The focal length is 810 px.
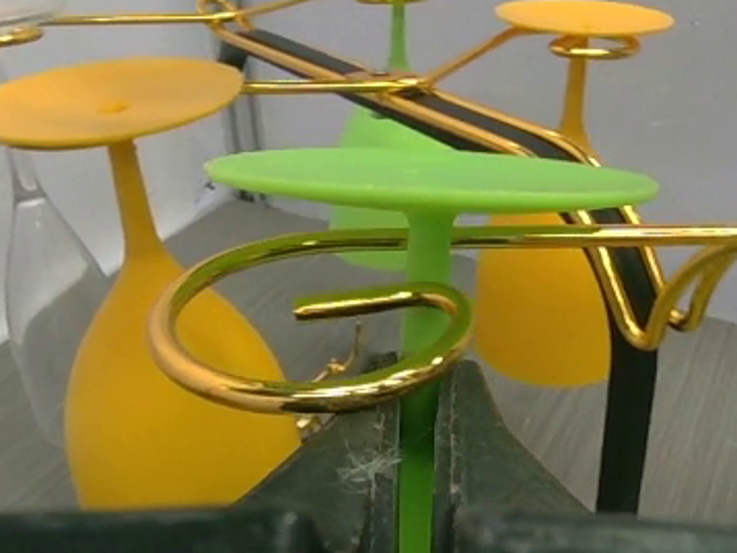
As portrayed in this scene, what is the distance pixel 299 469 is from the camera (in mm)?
93

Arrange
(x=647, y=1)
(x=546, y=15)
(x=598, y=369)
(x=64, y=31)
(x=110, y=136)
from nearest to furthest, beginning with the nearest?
(x=110, y=136)
(x=546, y=15)
(x=598, y=369)
(x=647, y=1)
(x=64, y=31)

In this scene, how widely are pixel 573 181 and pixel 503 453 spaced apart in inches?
1.65

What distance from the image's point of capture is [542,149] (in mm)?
219

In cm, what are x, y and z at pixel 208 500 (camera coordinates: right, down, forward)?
(-5.0, 7.2, 26.0)

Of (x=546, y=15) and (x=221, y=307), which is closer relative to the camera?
(x=221, y=307)

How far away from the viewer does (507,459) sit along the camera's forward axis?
0.311ft

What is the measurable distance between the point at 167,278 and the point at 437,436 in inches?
6.68

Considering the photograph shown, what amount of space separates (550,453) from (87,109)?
37.8cm

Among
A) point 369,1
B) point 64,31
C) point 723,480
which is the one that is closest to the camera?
point 369,1

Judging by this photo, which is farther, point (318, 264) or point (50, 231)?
point (318, 264)

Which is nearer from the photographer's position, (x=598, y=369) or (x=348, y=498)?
(x=348, y=498)

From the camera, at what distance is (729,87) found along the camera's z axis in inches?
23.70

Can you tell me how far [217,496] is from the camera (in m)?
0.26

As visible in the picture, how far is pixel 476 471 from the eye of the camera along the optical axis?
3.56 inches

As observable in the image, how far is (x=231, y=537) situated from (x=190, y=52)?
80.8 centimetres

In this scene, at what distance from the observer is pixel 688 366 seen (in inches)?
22.67

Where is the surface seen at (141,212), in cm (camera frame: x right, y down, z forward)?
(-6.8, -1.9, 24.8)

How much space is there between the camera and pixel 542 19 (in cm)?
32.5

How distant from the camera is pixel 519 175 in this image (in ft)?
0.39

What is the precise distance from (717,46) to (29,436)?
0.56 metres

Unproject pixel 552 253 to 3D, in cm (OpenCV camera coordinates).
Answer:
(8.2, -1.0, 35.4)

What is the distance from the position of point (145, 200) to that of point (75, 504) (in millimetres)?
314
